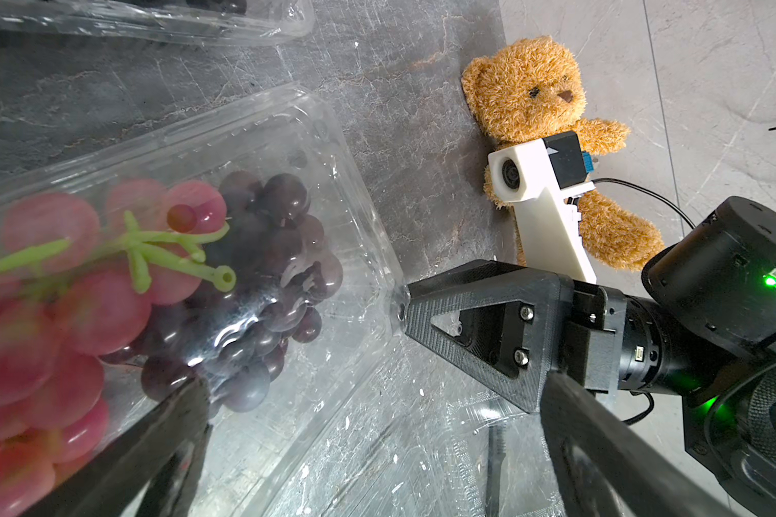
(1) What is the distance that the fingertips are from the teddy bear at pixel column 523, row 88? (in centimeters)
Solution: 37.1
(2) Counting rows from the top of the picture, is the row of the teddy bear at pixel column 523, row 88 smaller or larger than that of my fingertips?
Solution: smaller
